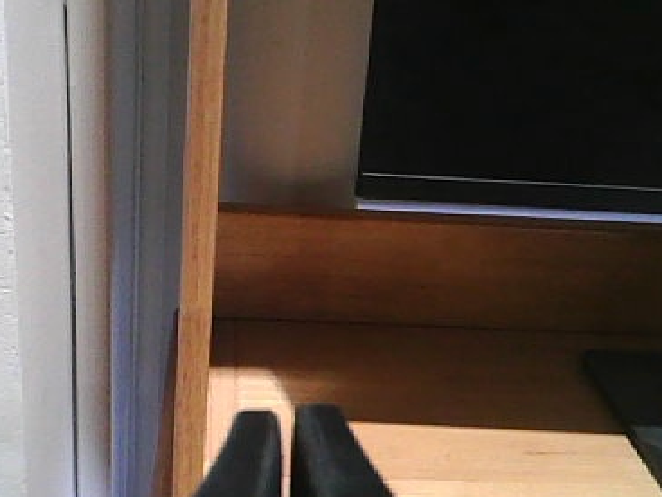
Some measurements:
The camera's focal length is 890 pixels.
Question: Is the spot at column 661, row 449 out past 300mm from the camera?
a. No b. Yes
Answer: b

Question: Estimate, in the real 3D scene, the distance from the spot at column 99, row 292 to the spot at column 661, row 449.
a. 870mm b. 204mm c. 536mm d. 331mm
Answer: d

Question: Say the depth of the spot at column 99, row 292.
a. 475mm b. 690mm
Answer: a

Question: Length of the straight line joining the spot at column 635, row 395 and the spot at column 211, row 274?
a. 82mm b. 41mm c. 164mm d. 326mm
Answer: d

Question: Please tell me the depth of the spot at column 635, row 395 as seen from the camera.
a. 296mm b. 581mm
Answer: b

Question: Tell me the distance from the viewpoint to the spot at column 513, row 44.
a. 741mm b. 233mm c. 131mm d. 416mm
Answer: d

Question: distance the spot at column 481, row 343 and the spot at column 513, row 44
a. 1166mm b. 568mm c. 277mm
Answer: c

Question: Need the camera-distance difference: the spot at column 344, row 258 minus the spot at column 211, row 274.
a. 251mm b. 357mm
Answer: a

